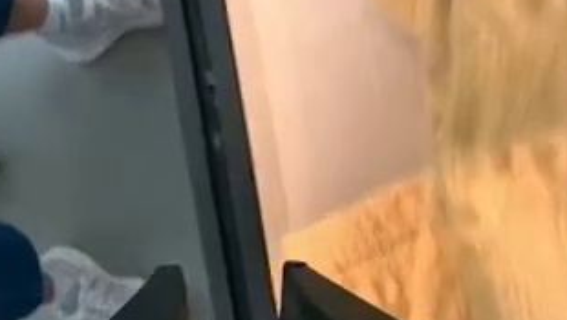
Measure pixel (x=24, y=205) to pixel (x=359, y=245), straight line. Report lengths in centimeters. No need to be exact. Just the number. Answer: 92
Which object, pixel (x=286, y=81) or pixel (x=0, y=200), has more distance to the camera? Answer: pixel (x=0, y=200)
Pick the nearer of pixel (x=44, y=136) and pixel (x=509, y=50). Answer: pixel (x=509, y=50)
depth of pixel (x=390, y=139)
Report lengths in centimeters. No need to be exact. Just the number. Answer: 17
